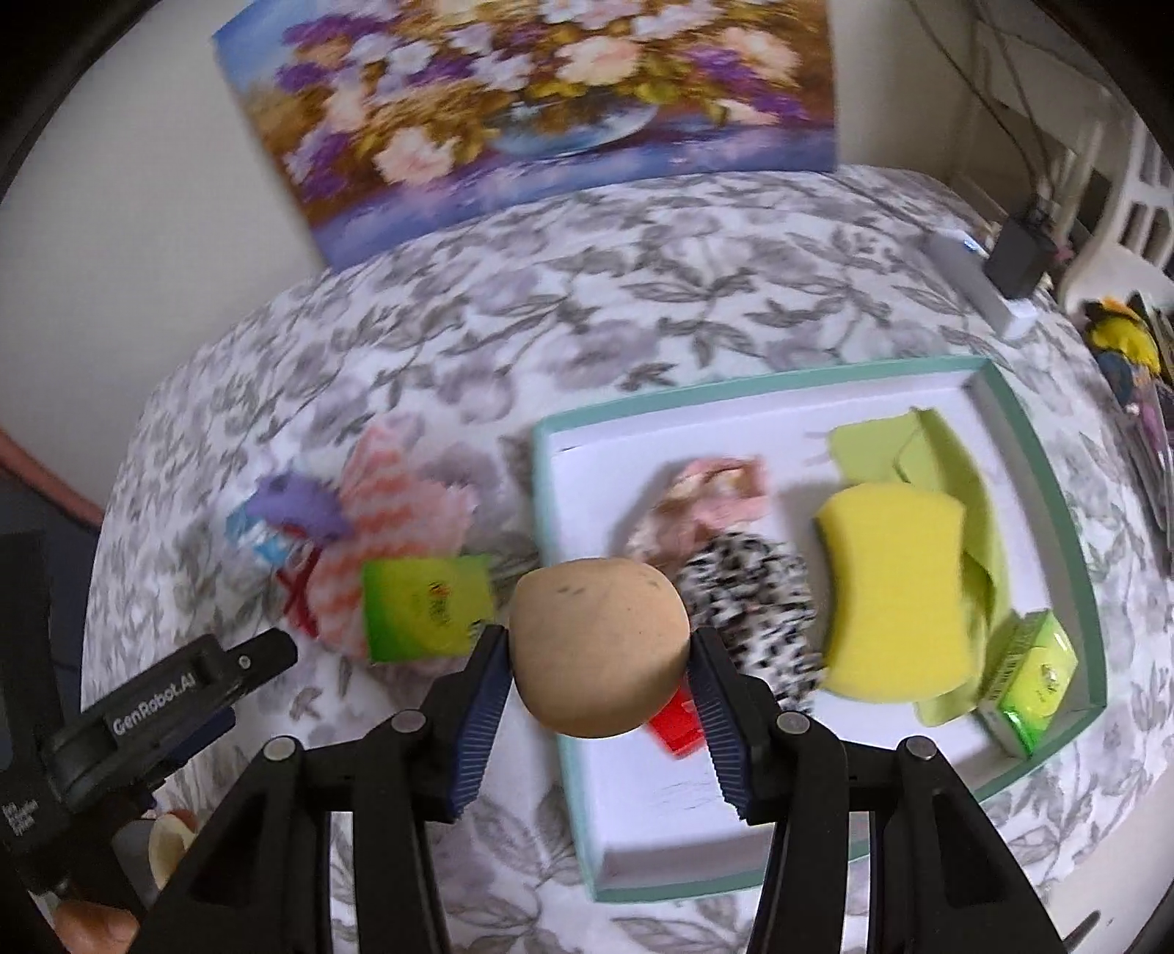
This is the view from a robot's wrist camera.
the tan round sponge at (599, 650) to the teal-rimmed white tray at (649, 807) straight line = 4.9 in
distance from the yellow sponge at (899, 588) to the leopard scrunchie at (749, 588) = 2.9 in
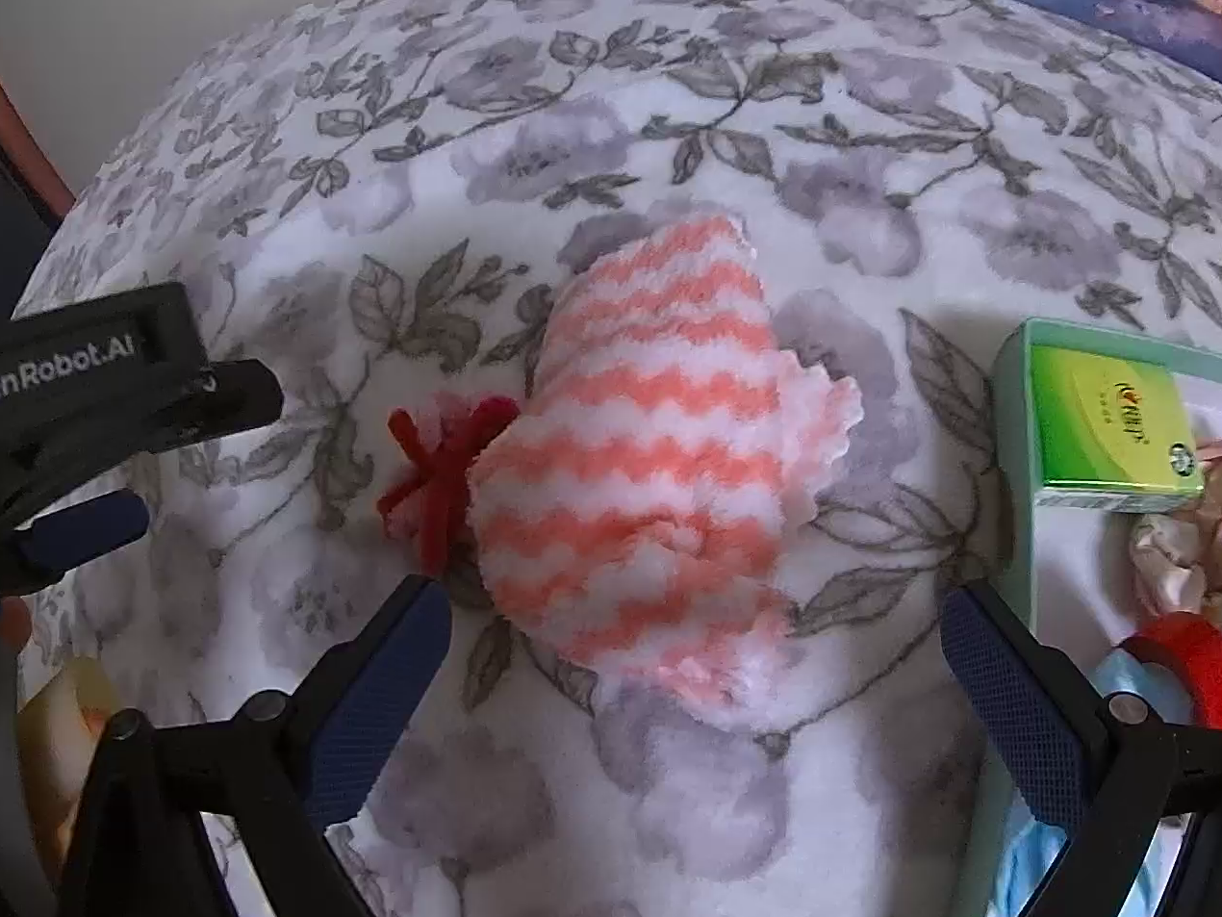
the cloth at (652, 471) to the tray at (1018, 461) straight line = 3.9 in
